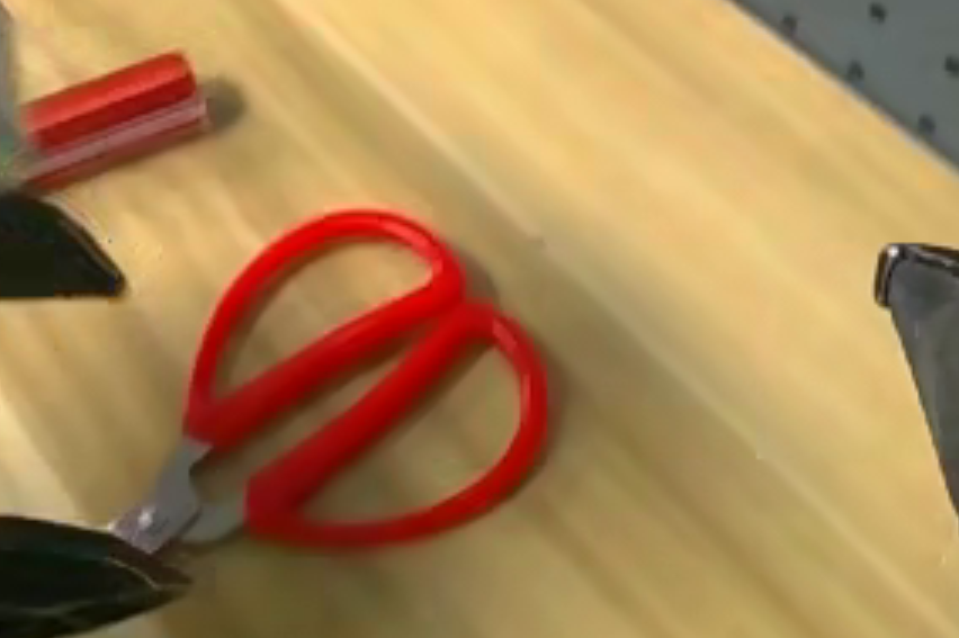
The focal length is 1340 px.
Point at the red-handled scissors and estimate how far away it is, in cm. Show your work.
Pixel: (433, 322)
Edge pixels: (190, 379), (545, 379)
Apparent size = 545 - 190 = 355 px
Actual size: about 8.8 cm
Depth = focal length * actual size / apparent size = 1340 * 8.8 / 355 = 33.2 cm
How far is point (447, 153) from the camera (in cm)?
37.5
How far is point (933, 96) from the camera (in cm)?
34.7
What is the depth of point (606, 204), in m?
0.360
